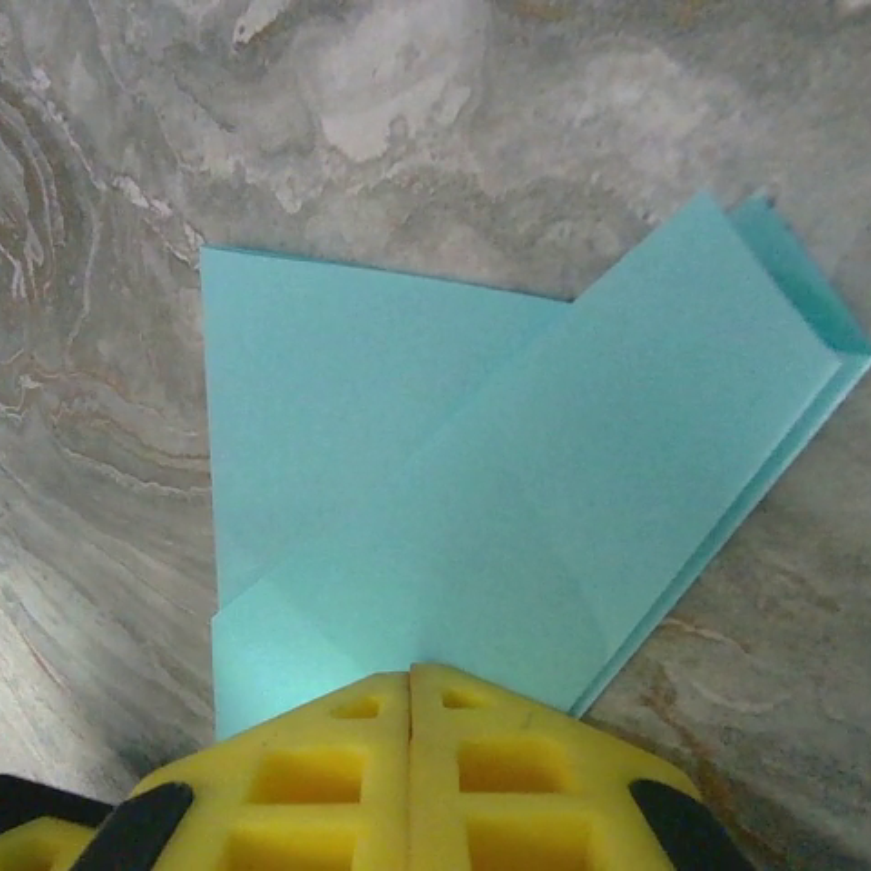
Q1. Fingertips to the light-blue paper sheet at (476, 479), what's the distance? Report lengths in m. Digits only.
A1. 0.034

